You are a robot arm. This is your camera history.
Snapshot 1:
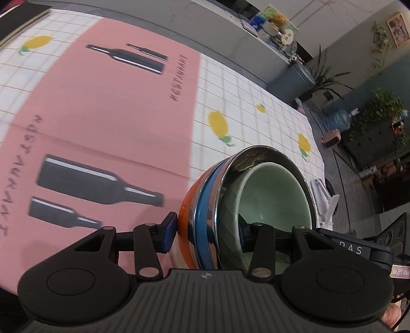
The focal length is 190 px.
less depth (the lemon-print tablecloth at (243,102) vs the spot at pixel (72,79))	the spot at pixel (72,79)
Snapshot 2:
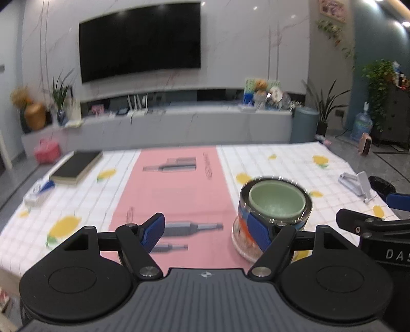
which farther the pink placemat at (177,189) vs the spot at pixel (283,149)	the spot at pixel (283,149)
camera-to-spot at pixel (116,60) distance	1404mm
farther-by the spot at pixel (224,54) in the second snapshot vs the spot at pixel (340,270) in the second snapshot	1507mm
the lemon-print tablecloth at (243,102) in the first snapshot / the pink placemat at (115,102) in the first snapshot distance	306mm
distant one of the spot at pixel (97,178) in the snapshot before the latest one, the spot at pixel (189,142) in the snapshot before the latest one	the spot at pixel (189,142) in the snapshot before the latest one
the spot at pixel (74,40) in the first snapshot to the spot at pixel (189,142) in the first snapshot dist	331mm
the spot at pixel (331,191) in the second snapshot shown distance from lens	484mm
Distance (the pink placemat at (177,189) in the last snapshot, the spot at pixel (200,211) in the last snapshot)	107mm
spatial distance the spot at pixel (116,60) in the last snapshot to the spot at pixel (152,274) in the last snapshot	1880mm
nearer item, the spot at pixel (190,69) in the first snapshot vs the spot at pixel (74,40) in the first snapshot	the spot at pixel (74,40) in the first snapshot
